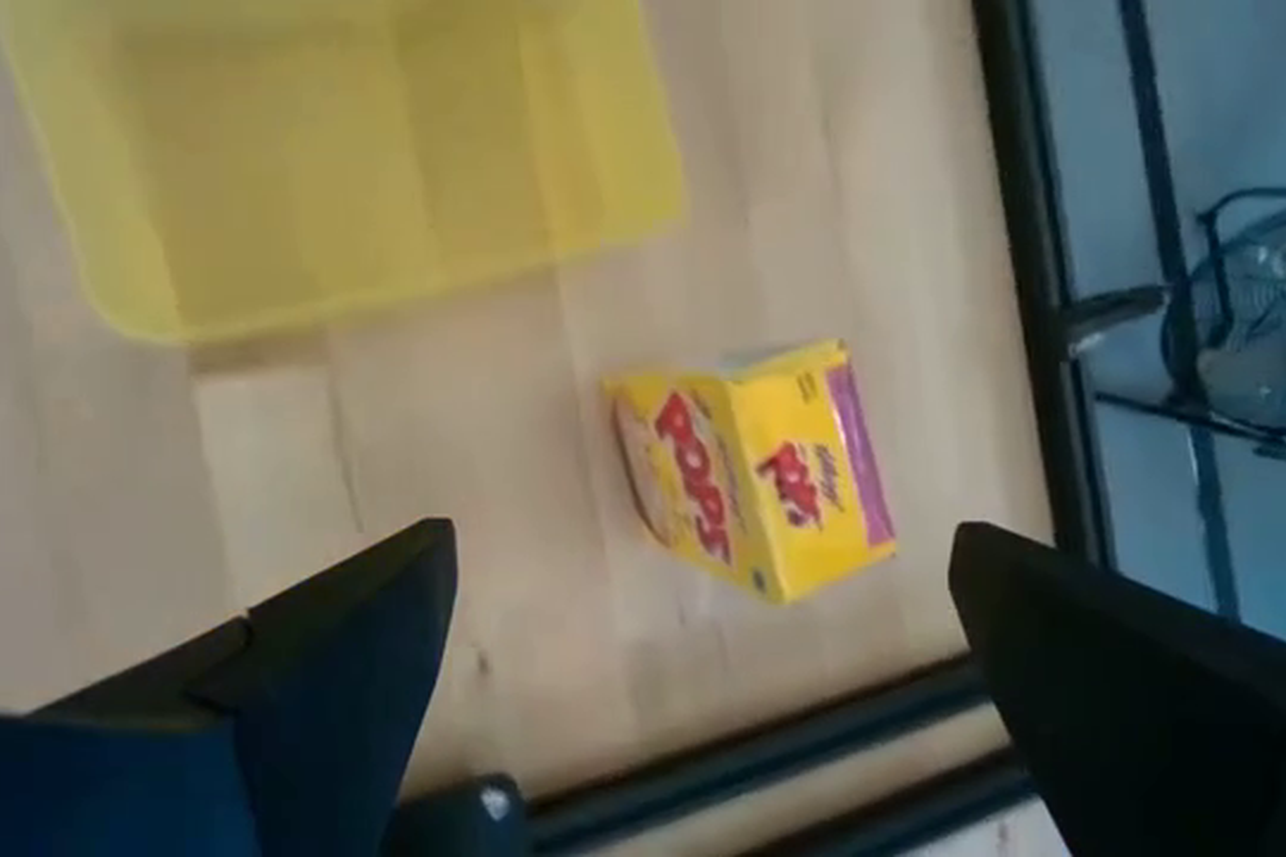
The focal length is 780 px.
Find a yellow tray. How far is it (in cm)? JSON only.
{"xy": [327, 155], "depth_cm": 29.3}
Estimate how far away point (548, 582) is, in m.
0.320
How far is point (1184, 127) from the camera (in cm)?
161.8
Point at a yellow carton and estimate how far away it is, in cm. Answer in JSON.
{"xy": [746, 439], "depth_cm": 21.6}
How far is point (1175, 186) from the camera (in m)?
1.608
